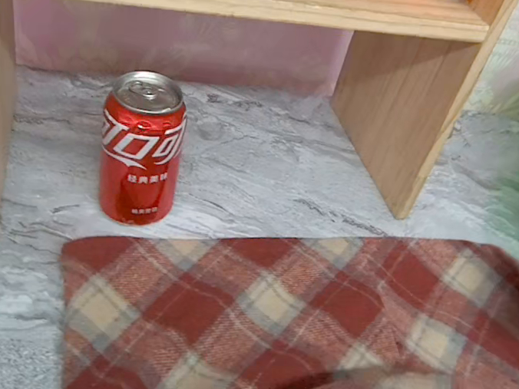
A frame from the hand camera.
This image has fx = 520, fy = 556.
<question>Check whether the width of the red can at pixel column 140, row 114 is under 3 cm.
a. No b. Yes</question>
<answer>a.</answer>
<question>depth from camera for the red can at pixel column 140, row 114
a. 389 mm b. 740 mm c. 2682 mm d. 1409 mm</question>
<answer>a.</answer>
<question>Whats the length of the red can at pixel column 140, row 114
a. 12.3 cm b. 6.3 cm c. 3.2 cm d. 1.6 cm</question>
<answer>a.</answer>
